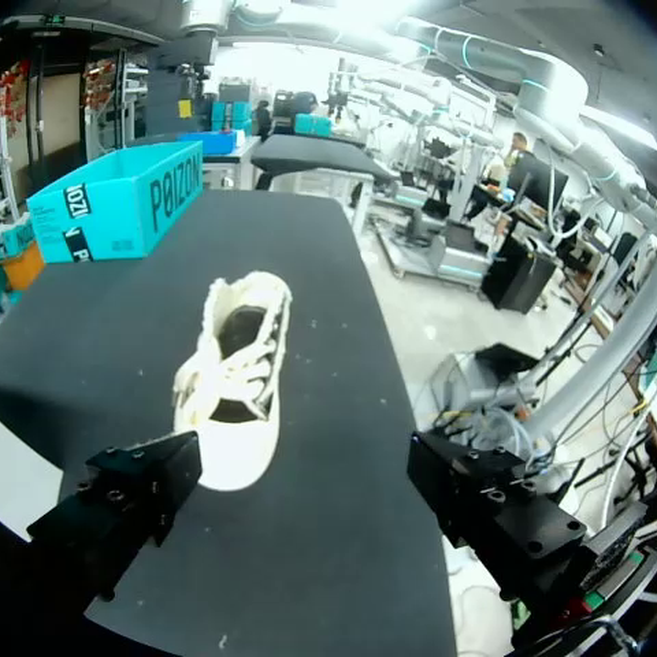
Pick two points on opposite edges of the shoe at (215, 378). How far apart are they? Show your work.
Physical size: about 9.0 cm
Edge pixels: (176, 375), (277, 384)
Size in pixels = sqrt((277 - 176)^2 + (384 - 375)^2) = 101 px
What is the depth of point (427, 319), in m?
1.709
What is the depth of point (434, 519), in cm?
22.9
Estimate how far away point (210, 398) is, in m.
0.218
